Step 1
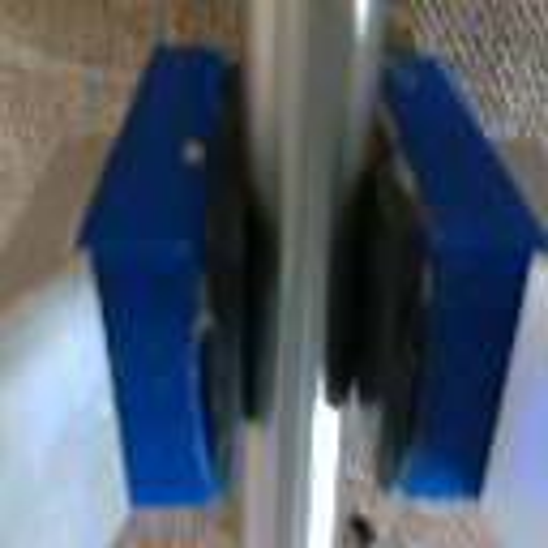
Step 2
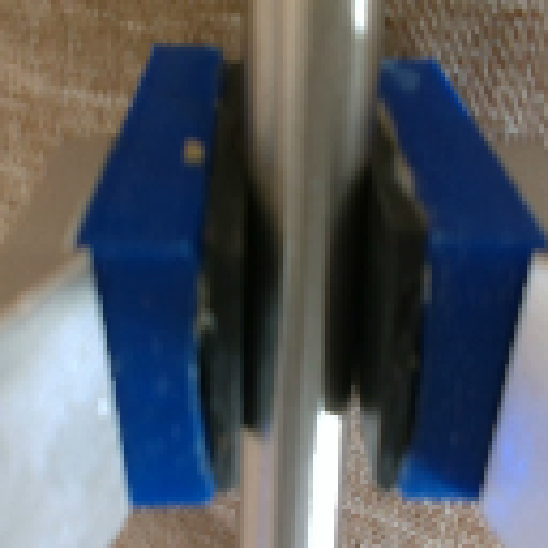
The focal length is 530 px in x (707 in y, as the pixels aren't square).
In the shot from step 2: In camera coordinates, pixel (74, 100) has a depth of 274 millimeters.
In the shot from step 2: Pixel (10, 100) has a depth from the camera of 280 millimeters.
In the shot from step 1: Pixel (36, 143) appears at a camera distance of 163 millimeters.
